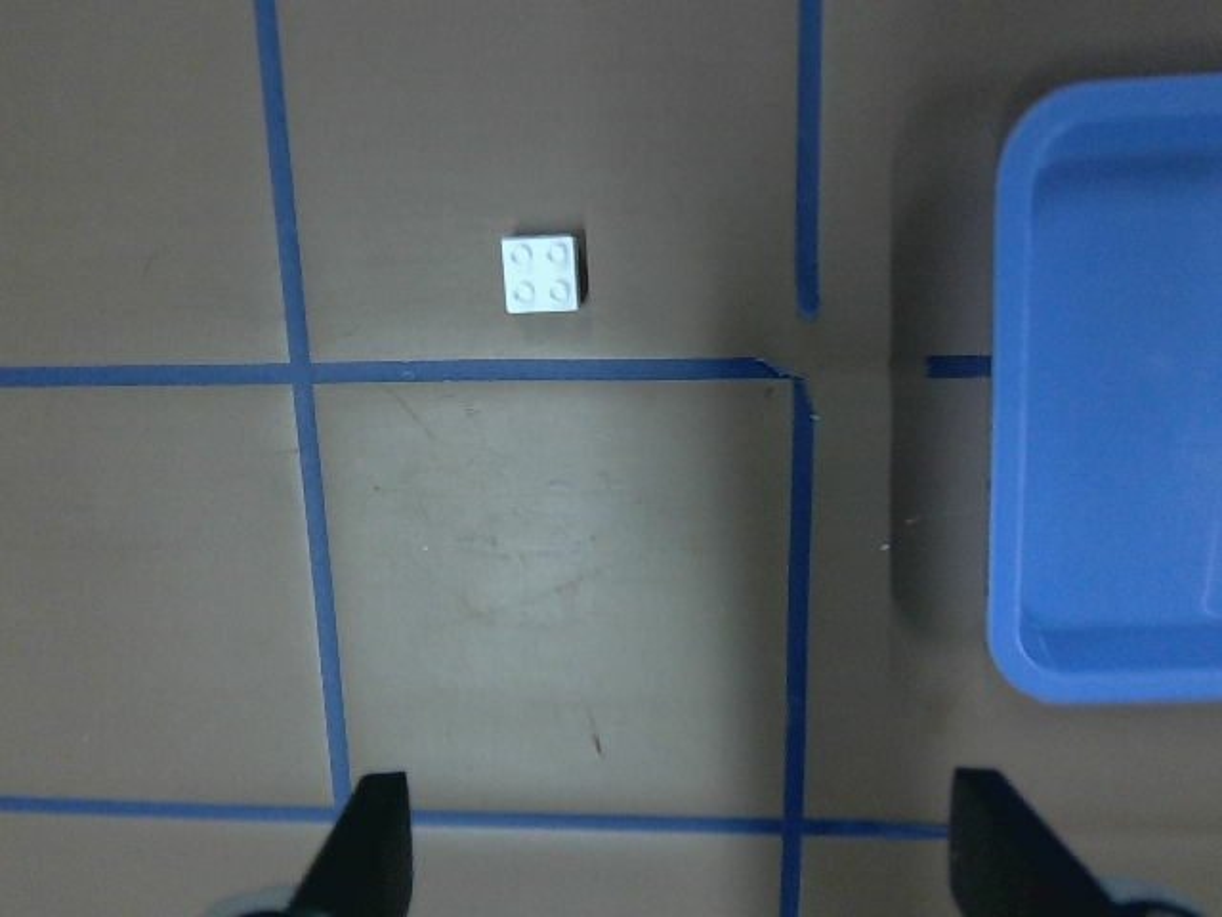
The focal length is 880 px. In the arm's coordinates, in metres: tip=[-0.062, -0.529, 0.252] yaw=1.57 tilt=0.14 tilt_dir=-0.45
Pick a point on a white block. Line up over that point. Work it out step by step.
White block: at (541, 262)
Spot straight below the gripper: (676, 447)
Error right in the picture ≈ -0.061 m
Error up in the picture ≈ 0.088 m
Picture right, in the arm's axes = (cos(yaw), sin(yaw)) = (cos(1.57), sin(1.57)) = (0.001, 1.000)
Picture up, in the arm's axes = (-sin(yaw), cos(yaw)) = (-1.000, 0.001)
Move = error right · picture right + error up · picture up = -0.061 · (0.001, 1.000) + 0.088 · (-1.000, 0.001) = (-0.088, -0.061) m
Goal = tip + move = (-0.062, -0.529) + (-0.088, -0.061) = (-0.150, -0.590) m
Length of the move = √((-0.088)² + (-0.061)²) = 0.107 m
Lined up to begin with (within 0.02 m)? 0.107 ≥ 0.02, so no
